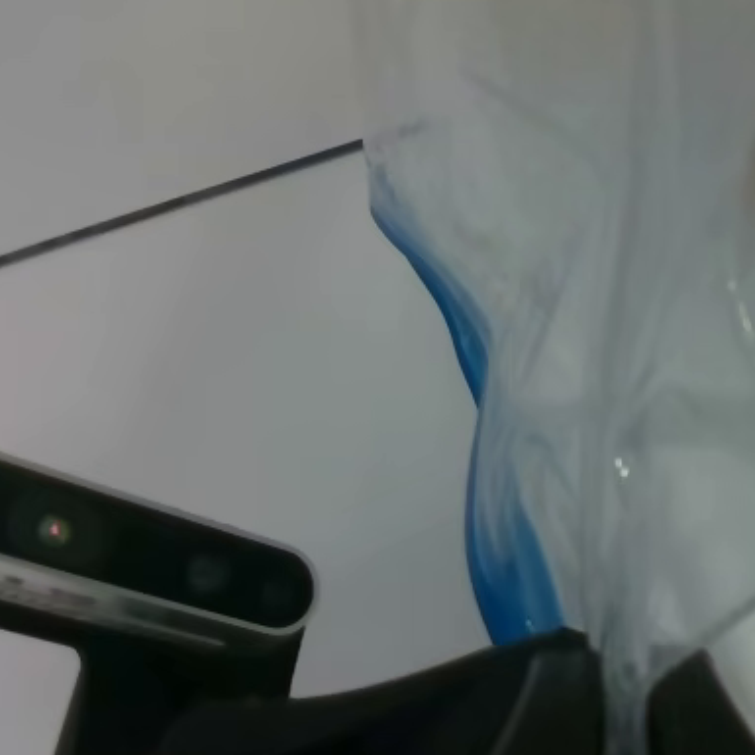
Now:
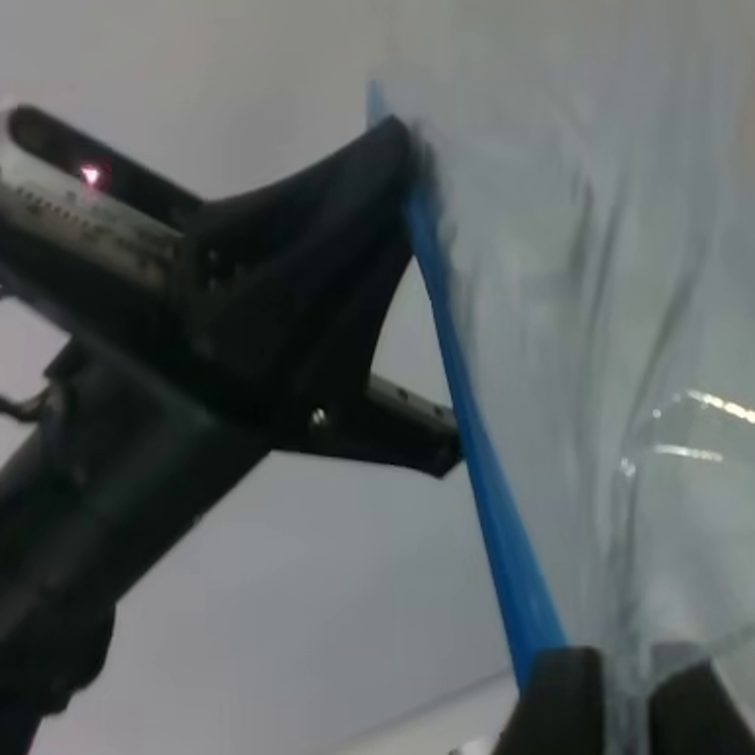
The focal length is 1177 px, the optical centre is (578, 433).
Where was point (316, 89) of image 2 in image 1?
[289, 64]
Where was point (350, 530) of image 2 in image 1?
[324, 511]
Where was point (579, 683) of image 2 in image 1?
on the gripper
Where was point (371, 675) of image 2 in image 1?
[346, 656]
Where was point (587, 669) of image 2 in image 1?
on the gripper
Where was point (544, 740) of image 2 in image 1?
on the gripper
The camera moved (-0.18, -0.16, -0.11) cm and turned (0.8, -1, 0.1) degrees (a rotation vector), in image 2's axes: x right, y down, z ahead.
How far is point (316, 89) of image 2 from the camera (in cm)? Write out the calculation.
Match in image 1: (289, 64)
Lens distortion: small
With the camera's turn undone = (289, 64) rotated by (-0.8, 1, -0.1) degrees = (311, 84)
Disparity in x = 311 - 316 = -5 px, too small to triangulate
Estimated depth: about 62.1 cm
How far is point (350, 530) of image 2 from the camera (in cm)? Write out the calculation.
Match in image 1: (324, 511)
Lens distortion: small
With the camera's turn undone = (324, 511) rotated by (-0.8, 1, -0.1) degrees = (345, 528)
Disparity in x = 345 - 350 = -5 px, too small to triangulate
Estimated depth: about 74.8 cm
